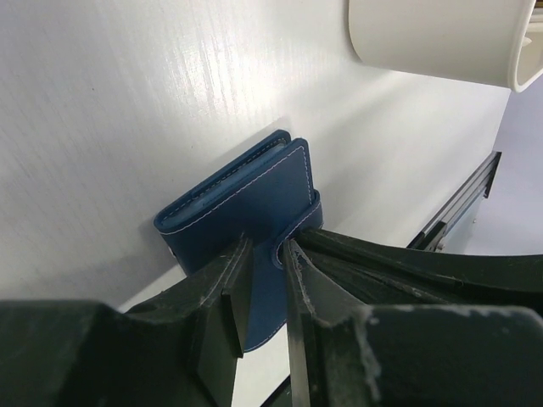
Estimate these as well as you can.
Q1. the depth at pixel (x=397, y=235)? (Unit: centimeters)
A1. Pixel (x=397, y=235) appears at a camera distance of 35.4 centimeters.

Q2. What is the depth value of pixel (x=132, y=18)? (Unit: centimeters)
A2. Pixel (x=132, y=18) has a depth from the camera of 10.0 centimeters.

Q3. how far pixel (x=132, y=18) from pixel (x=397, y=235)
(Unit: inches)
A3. In the real scene, pixel (x=132, y=18) and pixel (x=397, y=235) are separated by 12.7 inches, point to point.

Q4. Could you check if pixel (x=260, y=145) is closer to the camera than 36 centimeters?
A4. Yes.

